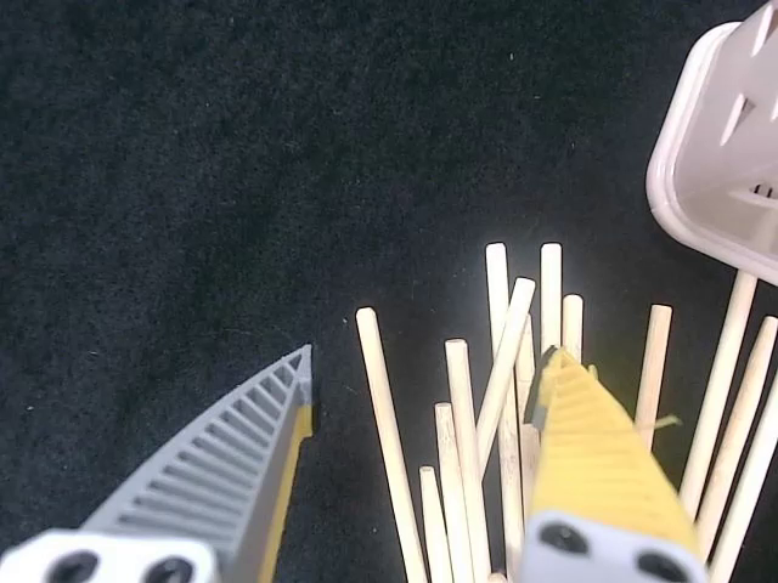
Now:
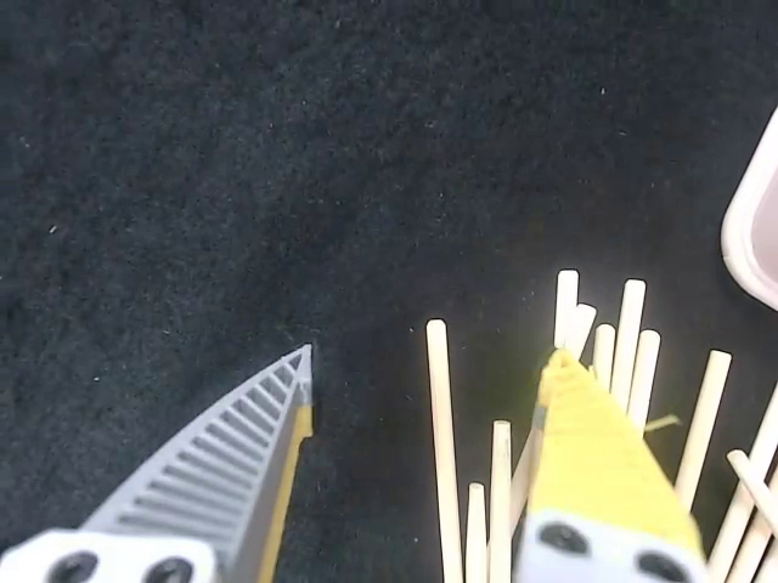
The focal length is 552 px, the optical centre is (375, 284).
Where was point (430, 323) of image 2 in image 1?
[360, 312]
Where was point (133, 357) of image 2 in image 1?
[63, 382]
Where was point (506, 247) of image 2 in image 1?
[430, 226]
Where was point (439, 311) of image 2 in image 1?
[368, 299]
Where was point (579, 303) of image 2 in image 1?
[514, 277]
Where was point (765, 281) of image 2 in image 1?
[693, 228]
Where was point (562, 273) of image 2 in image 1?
[489, 248]
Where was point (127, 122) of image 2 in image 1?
[30, 145]
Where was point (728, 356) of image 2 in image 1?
[669, 308]
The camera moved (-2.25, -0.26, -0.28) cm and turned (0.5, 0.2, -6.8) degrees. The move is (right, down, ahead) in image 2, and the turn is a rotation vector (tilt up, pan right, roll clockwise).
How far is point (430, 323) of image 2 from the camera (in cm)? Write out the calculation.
Same point in image 1: (360, 312)
Lens distortion: small
Corrected for the turn = (360, 312) rotated by (-0.5, -0.2, 6.8) degrees = (355, 315)
Parallax in x = 355 - 430 = -75 px
Pixels from centre = 355 - 375 = -20 px
Depth = (focal length * move right - pixels from centre * move ahead) / parallax = (552 * (-2.25) - (-20) * (-0.28)) / (-75) = (-1242 - 5.6) / (-75) = -1247.6 / (-75) = 16.6 cm
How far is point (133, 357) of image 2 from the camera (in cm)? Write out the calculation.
Same point in image 1: (63, 382)
Lens distortion: small
Corrected for the turn = (63, 382) rotated by (-0.5, -0.2, 6.8) degrees = (50, 349)
Parallax in x = 50 - 133 = -83 px
Pixels from centre = 50 - 375 = -325 px
Depth = (focal length * move right - pixels from centre * move ahead) / parallax = (552 * (-2.25) - (-325) * (-0.28)) / (-83) = (-1242 - 91) / (-83) = -1333 / (-83) = 16.1 cm
